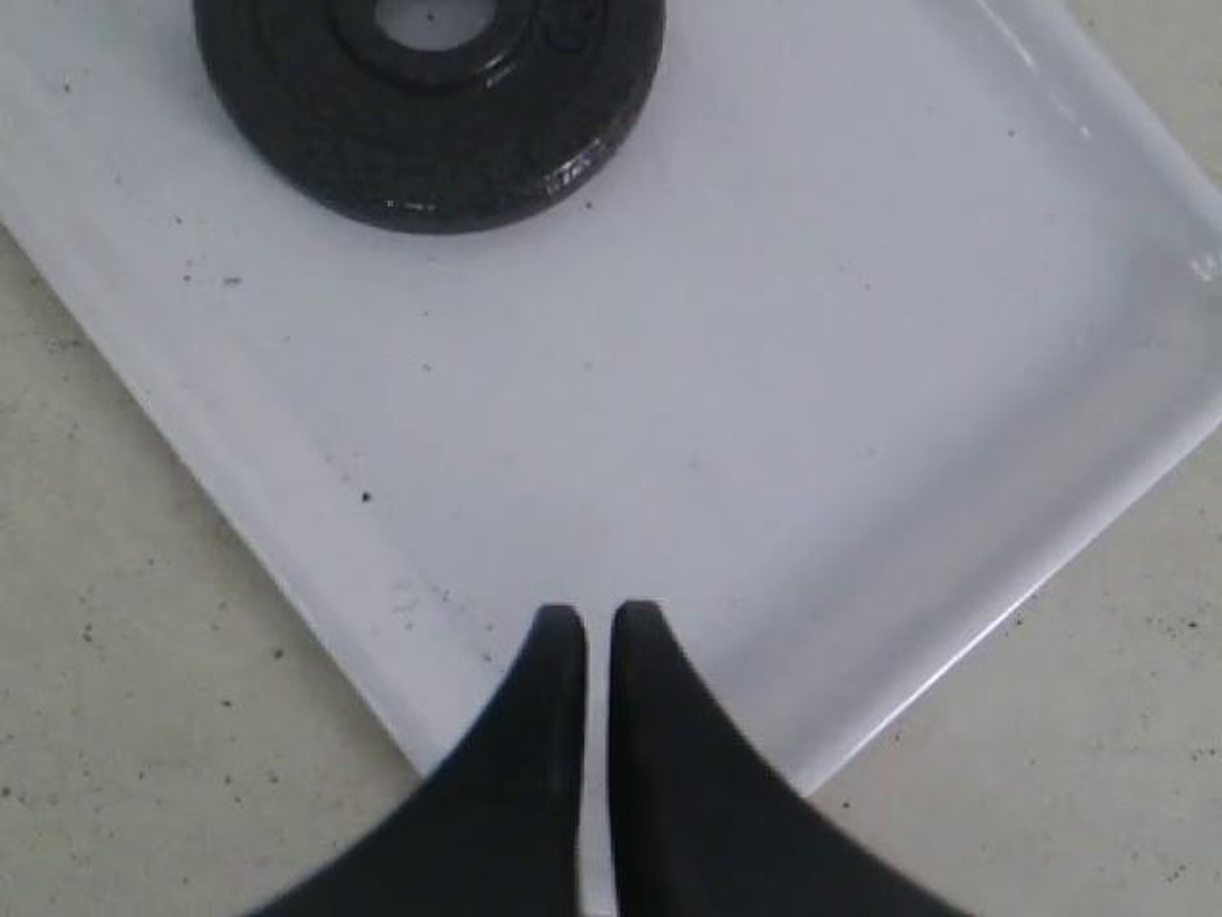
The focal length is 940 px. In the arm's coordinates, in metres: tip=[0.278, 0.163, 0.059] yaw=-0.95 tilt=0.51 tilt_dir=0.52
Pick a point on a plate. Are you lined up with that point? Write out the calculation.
Plate: at (430, 106)
Spot straight below the gripper: (579, 623)
Offset right in the image ≈ -0.031 m
Offset up in the image ≈ 0.100 m
Image right, in the arm's axes = (cos(yaw), sin(yaw)) = (cos(-0.95), sin(-0.95)) = (0.582, -0.813)
Image up, in the arm's axes = (-sin(yaw), cos(yaw)) = (0.813, 0.582)
Move = offset right * image right + offset up * image up = -0.031 * (0.582, -0.813) + 0.100 * (0.813, 0.582) = (0.063, 0.083) m
Target = tip + move = (0.278, 0.163) + (0.063, 0.083) = (0.341, 0.246) m
Length of the move = sqrt(0.063^2 + 0.083^2) = 0.104 m
Lined up (within 0.02 m)? 0.104 >= 0.02, so no
